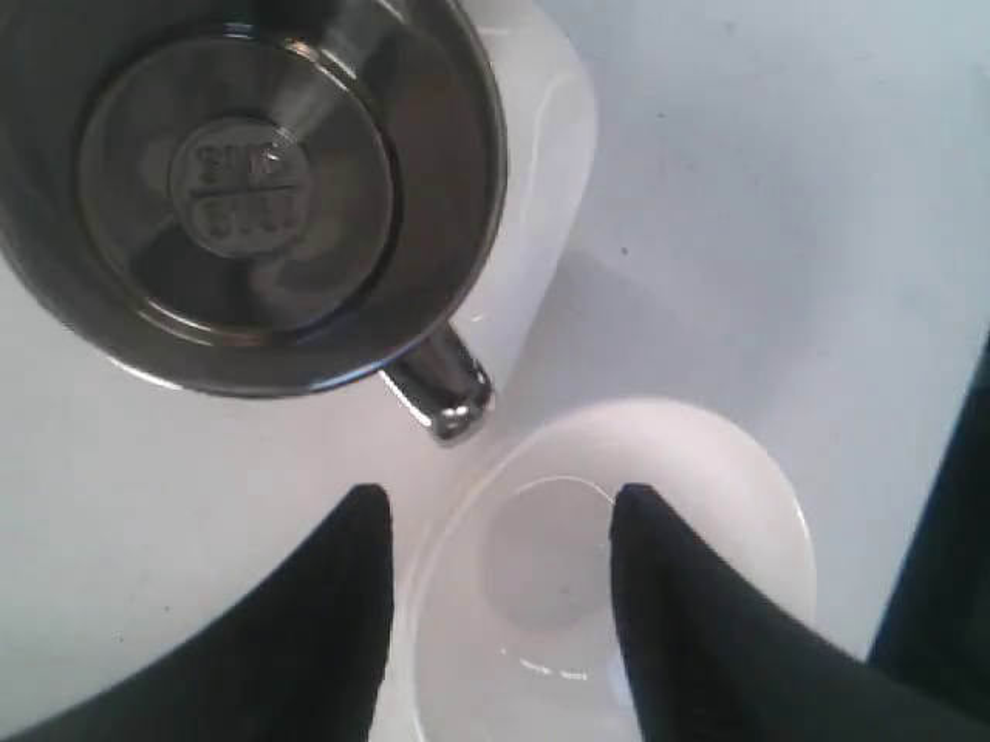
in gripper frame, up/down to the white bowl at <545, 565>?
The white bowl at <545, 565> is 8.0 cm down.
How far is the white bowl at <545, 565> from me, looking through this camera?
It's roughly 24.0 cm from the lens.
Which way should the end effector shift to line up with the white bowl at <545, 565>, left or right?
That's right.
